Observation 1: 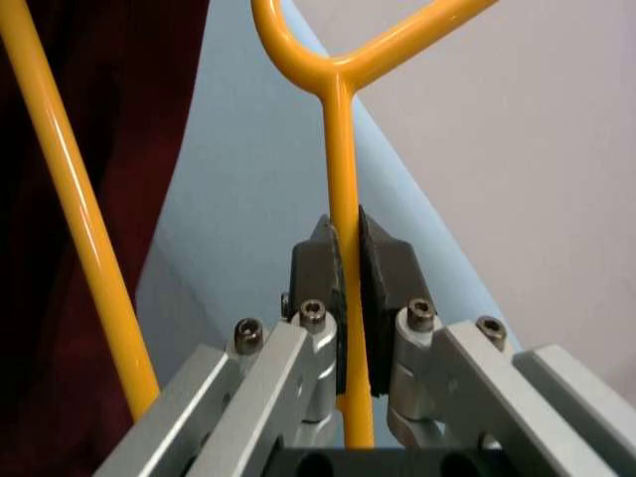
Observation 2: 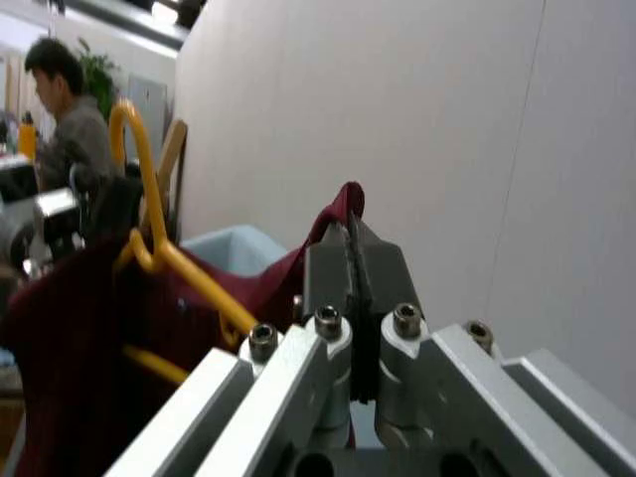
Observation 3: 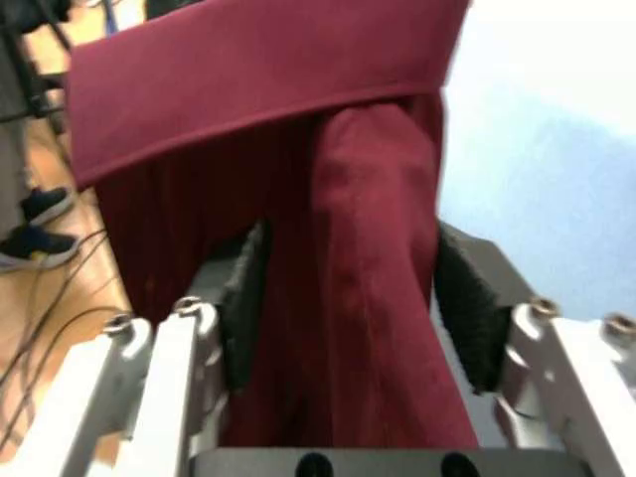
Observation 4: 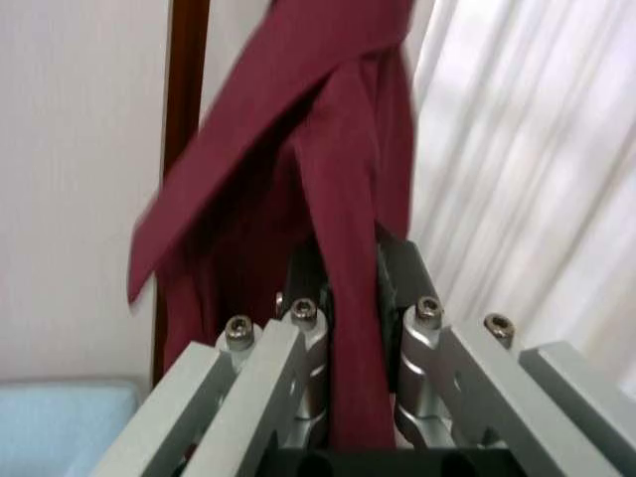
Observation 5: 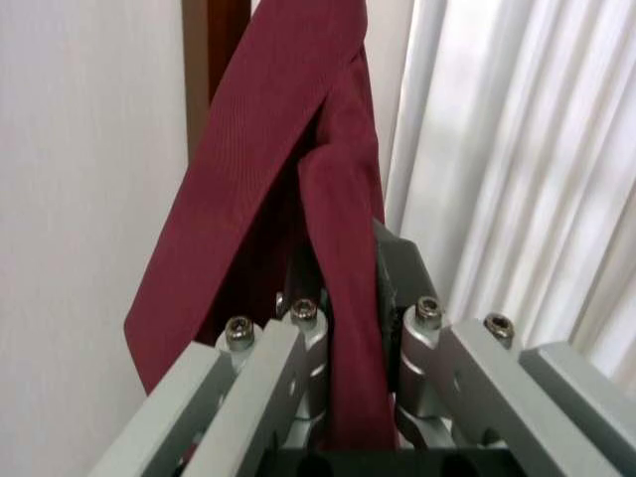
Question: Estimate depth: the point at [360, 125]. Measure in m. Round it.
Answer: The point at [360, 125] lies at roughly 0.12 metres from the camera.

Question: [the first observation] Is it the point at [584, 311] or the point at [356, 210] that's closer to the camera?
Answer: Between the point at [584, 311] and the point at [356, 210], the one more in the foreground is the point at [356, 210].

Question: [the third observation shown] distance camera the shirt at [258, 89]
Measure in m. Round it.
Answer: The shirt at [258, 89] is at a depth of 0.11 metres.

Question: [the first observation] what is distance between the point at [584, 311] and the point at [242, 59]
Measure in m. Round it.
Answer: The point at [242, 59] lies at a distance from the point at [584, 311] of about 0.65 metres.

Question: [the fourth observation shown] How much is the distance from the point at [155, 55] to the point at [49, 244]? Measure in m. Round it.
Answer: The real-world distance between the point at [155, 55] and the point at [49, 244] is approximately 0.26 metres.

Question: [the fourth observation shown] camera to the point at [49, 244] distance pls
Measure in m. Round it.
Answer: The camera depth at the point at [49, 244] is 0.46 metres.

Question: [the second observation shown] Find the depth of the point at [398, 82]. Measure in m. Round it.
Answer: The distance between the lens and the point at [398, 82] is 0.78 metres.

